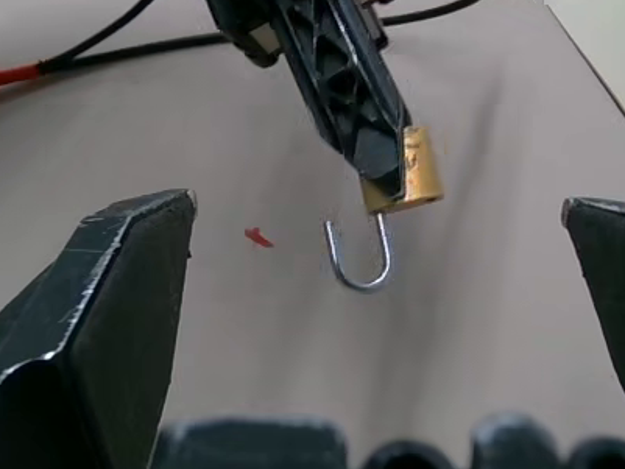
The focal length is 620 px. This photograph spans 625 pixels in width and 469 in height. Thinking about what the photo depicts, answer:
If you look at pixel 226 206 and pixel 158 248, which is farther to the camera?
pixel 226 206

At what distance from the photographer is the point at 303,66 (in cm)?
19.5

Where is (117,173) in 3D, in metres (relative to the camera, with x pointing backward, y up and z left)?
(-0.304, 0.030, 0.094)

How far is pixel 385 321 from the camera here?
0.871 ft

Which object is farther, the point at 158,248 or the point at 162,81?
the point at 162,81

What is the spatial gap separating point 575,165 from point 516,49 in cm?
9.1

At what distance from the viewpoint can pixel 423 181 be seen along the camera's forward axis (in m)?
0.166

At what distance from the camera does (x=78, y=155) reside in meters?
0.309

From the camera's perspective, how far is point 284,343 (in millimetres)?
260

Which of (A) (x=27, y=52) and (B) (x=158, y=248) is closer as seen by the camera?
(B) (x=158, y=248)

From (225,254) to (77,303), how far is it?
0.216 metres

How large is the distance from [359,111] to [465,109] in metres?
0.172

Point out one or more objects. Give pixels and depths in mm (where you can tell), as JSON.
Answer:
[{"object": "brass padlock", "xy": [415, 167], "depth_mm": 167}, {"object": "silvery shackle", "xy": [360, 259]}]

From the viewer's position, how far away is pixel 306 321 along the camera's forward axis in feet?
0.869

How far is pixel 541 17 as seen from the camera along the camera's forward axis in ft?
1.242

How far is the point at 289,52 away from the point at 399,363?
0.434 feet

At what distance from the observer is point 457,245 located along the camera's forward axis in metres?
0.286

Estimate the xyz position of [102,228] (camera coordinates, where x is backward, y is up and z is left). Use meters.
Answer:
(-0.077, 0.001, 0.025)
